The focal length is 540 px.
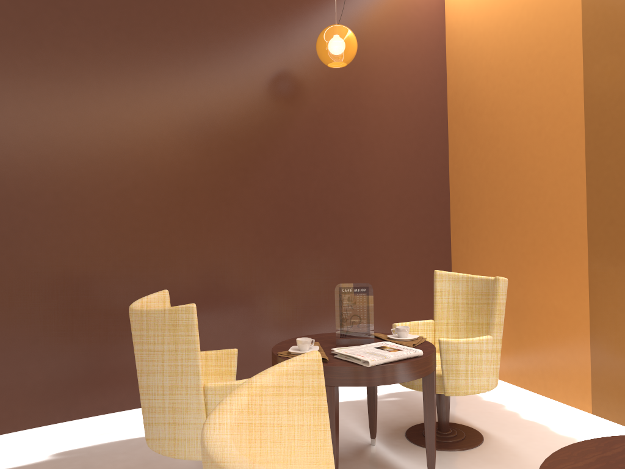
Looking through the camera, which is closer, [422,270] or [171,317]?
[171,317]

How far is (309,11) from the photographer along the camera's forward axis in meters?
4.41

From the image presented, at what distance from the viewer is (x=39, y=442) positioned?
347 centimetres

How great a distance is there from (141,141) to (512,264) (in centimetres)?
288

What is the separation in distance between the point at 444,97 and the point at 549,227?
1689 millimetres

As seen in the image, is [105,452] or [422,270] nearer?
[105,452]

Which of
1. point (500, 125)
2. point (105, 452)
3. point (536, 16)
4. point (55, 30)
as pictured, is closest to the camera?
point (105, 452)

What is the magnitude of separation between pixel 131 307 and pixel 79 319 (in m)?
1.40

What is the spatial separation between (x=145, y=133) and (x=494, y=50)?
8.99 ft

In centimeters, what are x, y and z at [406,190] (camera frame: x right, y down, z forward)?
(82, -38, 472)

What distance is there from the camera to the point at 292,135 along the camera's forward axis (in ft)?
14.3

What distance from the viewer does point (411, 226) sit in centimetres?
474

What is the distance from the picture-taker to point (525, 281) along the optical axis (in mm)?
3977

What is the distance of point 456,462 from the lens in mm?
3009

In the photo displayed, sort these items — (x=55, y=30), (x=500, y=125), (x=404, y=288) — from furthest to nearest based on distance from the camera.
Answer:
(x=404, y=288) > (x=500, y=125) > (x=55, y=30)

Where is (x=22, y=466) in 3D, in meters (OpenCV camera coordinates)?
(-1.67, 1.33, 3.11)

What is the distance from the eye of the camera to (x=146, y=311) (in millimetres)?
2279

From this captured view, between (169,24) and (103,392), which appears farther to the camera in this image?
(169,24)

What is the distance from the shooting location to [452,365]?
3052 millimetres

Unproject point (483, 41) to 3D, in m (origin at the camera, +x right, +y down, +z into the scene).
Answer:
(1.38, -1.56, 4.37)

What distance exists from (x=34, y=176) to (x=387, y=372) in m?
2.55

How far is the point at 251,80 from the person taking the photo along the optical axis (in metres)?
4.21

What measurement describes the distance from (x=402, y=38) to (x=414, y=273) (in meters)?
2.05
